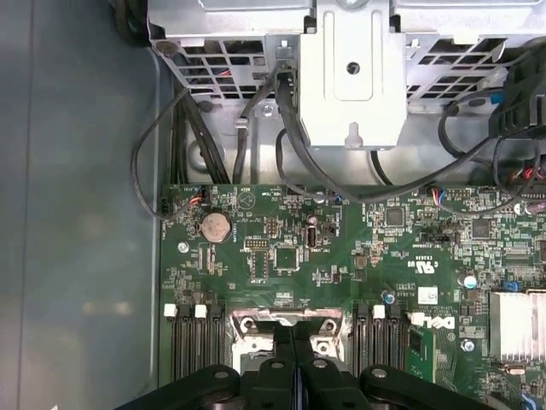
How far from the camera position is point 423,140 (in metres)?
0.246

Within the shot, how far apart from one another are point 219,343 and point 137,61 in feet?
0.622

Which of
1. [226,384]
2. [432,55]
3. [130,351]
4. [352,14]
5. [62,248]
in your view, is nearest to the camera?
[226,384]

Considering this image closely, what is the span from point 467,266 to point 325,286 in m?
0.097

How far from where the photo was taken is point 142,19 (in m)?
0.175

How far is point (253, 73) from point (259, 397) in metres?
0.174

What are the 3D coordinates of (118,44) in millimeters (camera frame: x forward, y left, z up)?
(180, 82, 88)

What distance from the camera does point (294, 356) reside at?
0.122 meters

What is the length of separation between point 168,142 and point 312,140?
13.6cm

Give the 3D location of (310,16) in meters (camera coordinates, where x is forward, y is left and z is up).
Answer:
(0.158, -0.018, 0.090)

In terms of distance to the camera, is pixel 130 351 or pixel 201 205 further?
pixel 201 205

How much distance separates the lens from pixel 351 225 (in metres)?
0.233

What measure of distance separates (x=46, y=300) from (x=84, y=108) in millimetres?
82

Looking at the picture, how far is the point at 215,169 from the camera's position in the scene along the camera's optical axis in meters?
0.249

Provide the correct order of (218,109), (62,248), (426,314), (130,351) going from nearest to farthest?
(62,248), (130,351), (426,314), (218,109)

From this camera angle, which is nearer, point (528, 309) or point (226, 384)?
point (226, 384)

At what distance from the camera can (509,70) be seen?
0.184 meters

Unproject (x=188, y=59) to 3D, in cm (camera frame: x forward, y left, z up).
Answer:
(18.5, 4.5, 8.2)

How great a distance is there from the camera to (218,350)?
0.759ft

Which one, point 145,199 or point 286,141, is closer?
point 145,199

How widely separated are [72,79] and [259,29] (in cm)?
8.6

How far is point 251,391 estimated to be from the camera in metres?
0.089

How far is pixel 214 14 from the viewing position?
0.159 metres
